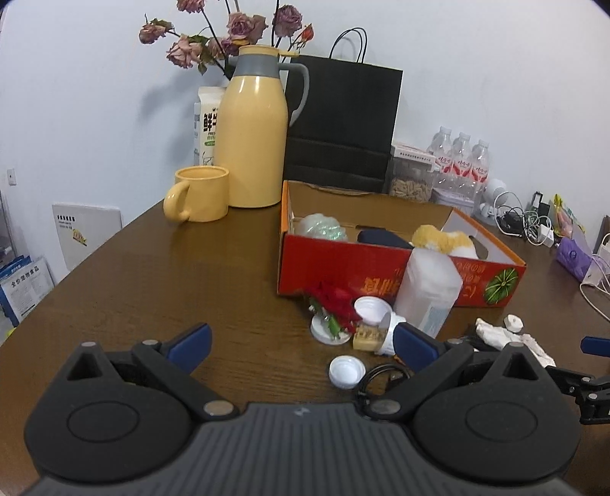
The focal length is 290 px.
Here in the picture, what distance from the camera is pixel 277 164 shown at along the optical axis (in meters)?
0.527

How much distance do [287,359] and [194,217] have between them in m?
0.314

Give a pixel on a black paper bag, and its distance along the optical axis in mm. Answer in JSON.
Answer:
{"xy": [341, 122], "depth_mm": 586}

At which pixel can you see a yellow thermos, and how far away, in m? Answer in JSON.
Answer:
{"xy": [256, 130], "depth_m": 0.466}

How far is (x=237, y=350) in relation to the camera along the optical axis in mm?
238

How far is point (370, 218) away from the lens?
0.504 meters

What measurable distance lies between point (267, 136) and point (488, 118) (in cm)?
63.7

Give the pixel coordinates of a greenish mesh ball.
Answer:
[322, 227]

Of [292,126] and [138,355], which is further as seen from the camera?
[292,126]

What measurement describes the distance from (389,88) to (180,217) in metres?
0.503

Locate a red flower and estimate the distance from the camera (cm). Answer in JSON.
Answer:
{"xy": [336, 301], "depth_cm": 25.0}

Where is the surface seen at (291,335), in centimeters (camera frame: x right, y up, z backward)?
(-1.2, -7.6, -26.1)

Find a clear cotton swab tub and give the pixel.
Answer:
(429, 292)

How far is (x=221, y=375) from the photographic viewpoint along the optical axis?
0.695 feet

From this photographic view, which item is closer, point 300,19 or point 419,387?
point 419,387

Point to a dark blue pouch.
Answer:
[383, 239]

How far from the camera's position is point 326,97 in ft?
1.852

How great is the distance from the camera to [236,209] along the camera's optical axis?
52.3 centimetres

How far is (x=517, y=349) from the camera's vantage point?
7.6 centimetres

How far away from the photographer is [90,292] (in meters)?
0.267

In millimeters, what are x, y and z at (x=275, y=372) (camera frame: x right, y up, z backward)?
(-24, -98, -222)

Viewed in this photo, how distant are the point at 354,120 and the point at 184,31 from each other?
0.559 meters

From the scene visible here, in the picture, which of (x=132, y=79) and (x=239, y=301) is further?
(x=132, y=79)
